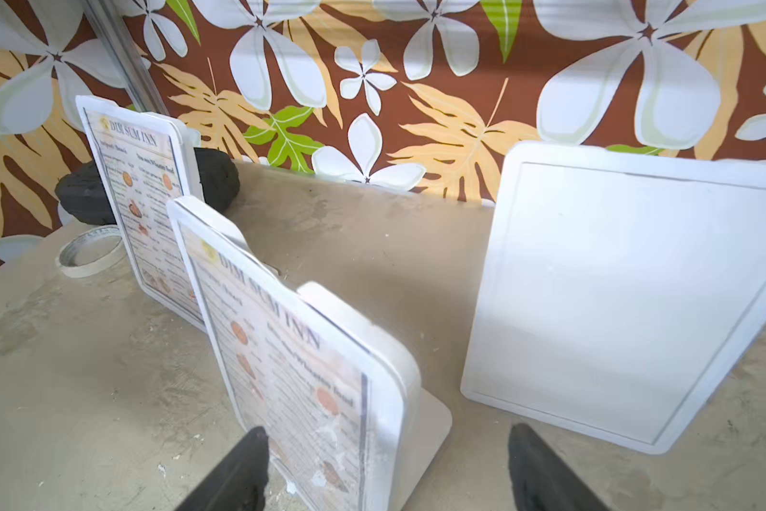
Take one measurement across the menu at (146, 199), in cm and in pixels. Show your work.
True span ≈ 19.4 cm
Endpoints: (127, 121), (171, 303)
Apparent span = √((171 - 127)² + (303 - 121)²) = 187 px
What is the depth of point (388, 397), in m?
0.11
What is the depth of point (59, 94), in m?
0.55
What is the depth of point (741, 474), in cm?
25.7
